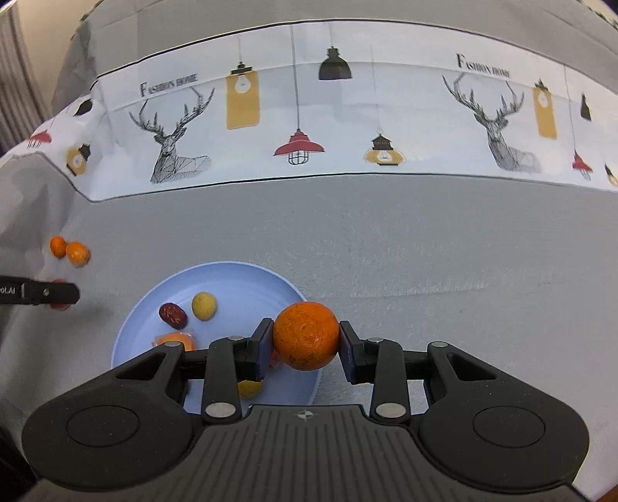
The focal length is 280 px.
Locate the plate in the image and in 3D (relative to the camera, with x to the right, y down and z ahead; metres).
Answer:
[247,278], at (-0.057, 0.021, 0.286)

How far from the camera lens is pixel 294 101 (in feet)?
1.491

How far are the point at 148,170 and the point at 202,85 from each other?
19.6cm

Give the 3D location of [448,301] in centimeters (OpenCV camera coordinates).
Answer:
(14.4, 4.4, 26.4)

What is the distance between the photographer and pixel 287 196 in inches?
15.56

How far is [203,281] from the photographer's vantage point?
291 millimetres

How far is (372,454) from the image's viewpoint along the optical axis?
42 millimetres

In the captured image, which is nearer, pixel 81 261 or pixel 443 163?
pixel 81 261

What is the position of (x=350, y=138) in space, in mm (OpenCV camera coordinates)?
(75, -199, 451)

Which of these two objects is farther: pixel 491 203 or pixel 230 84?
pixel 230 84

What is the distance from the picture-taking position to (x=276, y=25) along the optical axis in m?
0.398

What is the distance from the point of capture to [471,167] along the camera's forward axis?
0.411m

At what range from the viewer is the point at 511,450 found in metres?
0.035

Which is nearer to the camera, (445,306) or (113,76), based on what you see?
(445,306)

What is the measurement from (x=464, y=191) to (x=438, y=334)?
241 mm

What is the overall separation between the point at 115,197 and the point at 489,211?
63.0 cm

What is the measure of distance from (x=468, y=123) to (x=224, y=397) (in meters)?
0.559

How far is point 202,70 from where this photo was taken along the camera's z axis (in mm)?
446
